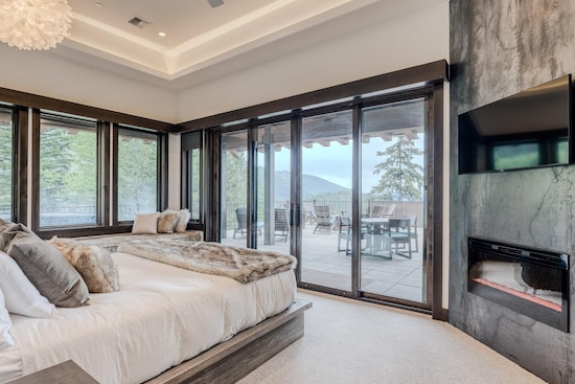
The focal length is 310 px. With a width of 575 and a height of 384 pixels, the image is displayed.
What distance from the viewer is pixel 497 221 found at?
2.68 m

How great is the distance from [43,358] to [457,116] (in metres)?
3.54

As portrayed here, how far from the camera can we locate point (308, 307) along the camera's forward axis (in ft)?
9.14

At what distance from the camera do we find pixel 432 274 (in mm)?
3348

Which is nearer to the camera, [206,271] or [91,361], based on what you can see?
[91,361]

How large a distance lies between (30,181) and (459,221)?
530 cm

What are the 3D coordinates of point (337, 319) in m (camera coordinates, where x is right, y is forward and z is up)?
(0.50, 3.20, -1.30)

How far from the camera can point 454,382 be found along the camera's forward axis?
7.08 ft

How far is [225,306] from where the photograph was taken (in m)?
2.02

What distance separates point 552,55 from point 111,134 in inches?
216

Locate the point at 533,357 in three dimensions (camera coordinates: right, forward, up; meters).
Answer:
(1.79, 2.31, -1.20)

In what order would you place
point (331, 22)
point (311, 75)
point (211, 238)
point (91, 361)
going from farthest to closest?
point (211, 238), point (311, 75), point (331, 22), point (91, 361)

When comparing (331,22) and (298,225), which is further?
(298,225)

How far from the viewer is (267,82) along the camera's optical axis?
469 cm

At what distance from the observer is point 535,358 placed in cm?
229

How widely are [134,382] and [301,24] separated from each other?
373 cm

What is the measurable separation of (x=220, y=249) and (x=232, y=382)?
123cm

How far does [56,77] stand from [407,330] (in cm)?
551

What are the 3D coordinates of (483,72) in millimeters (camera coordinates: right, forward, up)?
(1748, 2847, 1063)

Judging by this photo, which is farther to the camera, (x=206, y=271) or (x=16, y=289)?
(x=206, y=271)

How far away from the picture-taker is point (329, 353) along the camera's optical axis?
251 cm

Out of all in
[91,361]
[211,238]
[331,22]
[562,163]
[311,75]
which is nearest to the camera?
[91,361]

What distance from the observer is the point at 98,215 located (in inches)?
197
